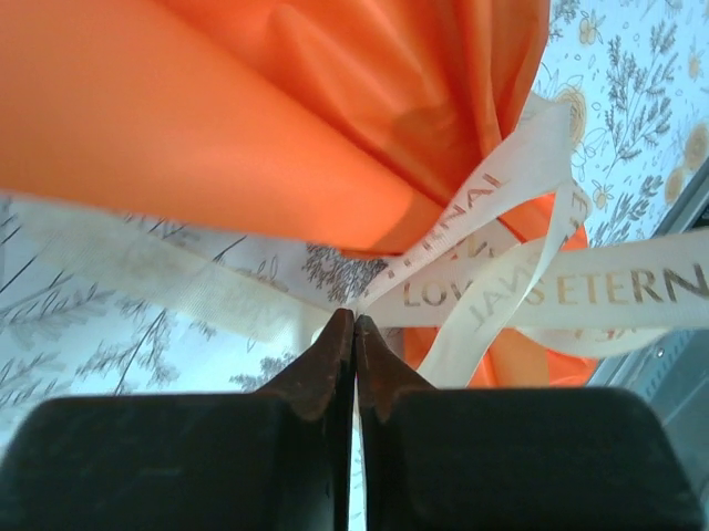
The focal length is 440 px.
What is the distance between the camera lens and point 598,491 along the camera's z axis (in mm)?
29

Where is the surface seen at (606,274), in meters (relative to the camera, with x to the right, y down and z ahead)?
(0.073, 0.002, 0.122)

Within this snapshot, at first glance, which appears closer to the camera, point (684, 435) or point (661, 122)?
point (661, 122)

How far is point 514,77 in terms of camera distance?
15.1 cm

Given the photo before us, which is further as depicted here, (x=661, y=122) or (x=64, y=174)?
(x=661, y=122)

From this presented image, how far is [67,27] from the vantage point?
0.076m

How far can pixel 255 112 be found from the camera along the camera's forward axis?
0.103m

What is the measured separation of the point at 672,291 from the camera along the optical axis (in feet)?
0.361

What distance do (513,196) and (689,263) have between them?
0.161 feet

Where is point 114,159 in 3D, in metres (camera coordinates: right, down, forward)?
(-0.044, -0.020, 0.081)

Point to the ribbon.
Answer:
(521, 166)

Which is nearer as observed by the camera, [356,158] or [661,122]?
[356,158]

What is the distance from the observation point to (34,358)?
147 millimetres

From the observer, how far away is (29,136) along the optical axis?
7.2cm

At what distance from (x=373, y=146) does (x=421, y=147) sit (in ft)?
0.067

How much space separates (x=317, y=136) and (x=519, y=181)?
0.216 ft

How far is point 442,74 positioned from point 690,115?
1.030 feet

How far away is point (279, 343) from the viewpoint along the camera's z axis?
0.195 m
